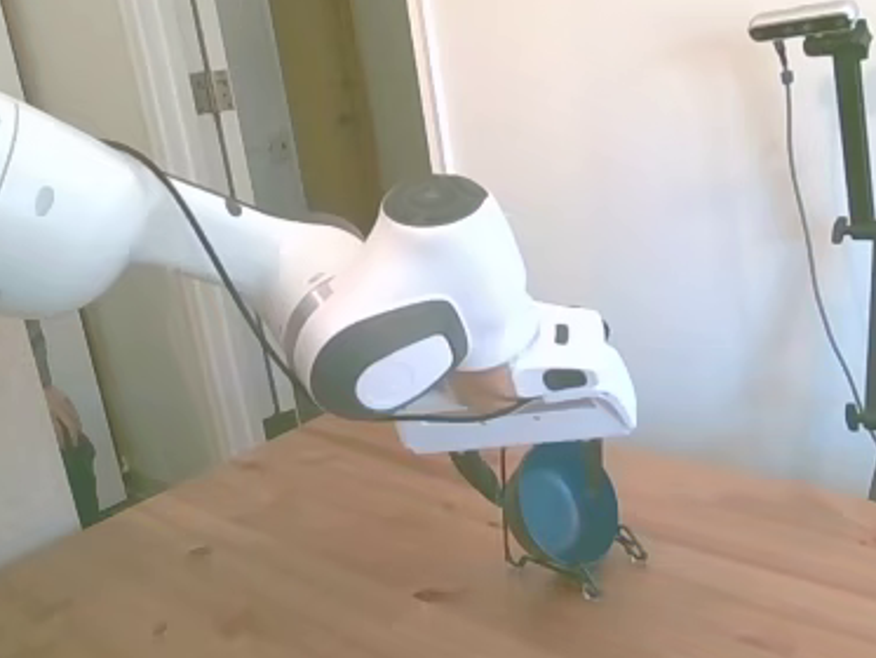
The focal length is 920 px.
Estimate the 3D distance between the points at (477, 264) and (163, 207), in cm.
20.3
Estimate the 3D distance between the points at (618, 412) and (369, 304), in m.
0.234
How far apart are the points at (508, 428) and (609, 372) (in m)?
0.102
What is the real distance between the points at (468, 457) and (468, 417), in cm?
5.8
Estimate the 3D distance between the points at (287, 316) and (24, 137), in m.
0.225
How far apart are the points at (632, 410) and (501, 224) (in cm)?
20.2
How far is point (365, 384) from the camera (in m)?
0.609
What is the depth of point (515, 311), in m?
0.662
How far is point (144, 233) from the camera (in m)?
0.520
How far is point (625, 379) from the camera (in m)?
0.734
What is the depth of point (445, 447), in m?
0.780
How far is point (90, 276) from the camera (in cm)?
48.6
